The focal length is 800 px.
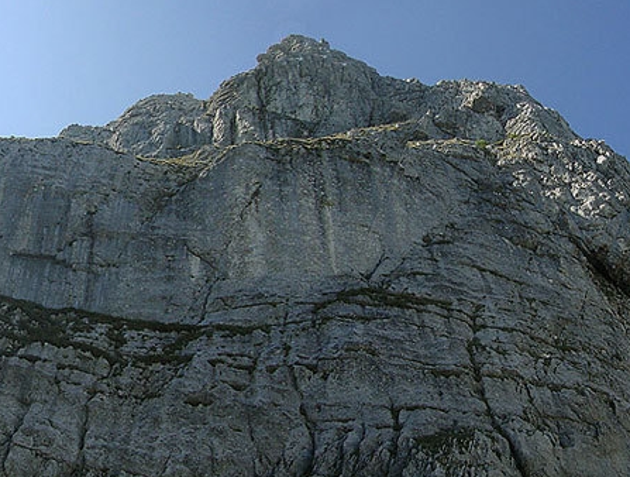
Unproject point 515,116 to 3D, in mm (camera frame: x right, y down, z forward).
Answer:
(9721, -5961, 40565)

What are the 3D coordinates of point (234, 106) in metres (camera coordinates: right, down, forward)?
(-4.49, -7.32, 44.60)

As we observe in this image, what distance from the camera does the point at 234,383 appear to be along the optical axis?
24.6m

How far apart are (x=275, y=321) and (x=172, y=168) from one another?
885 cm

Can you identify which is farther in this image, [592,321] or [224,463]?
[592,321]

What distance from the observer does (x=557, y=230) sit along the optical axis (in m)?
31.8

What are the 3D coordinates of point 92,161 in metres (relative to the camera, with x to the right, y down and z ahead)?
(-8.85, -3.06, 31.41)

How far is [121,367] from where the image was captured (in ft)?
81.7

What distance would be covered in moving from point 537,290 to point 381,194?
6637 mm

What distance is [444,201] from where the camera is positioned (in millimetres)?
31554

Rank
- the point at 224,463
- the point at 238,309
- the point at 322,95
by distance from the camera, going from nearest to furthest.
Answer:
the point at 224,463 → the point at 238,309 → the point at 322,95

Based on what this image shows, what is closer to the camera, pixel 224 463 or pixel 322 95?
pixel 224 463

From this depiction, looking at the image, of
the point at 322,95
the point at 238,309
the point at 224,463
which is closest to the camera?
the point at 224,463

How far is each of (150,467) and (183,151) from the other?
24307mm

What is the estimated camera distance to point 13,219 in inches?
1138

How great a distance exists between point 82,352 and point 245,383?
17.7 ft

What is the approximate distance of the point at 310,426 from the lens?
23471 millimetres

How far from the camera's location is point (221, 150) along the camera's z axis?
3300 cm

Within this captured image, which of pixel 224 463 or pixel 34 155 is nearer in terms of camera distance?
pixel 224 463

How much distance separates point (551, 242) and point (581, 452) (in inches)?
360

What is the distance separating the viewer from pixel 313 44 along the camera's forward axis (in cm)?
4935

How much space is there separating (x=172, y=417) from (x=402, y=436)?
21.9 ft

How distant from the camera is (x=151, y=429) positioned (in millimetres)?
22964
